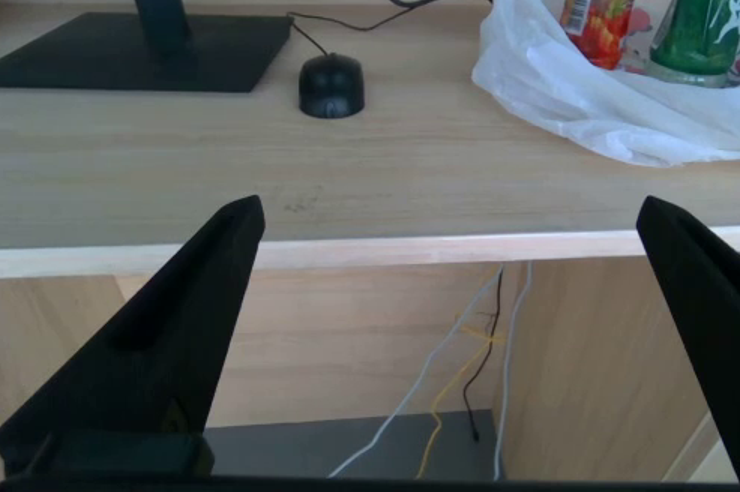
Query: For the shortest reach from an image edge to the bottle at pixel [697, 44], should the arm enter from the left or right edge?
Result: right
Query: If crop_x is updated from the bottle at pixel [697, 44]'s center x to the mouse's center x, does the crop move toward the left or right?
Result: left
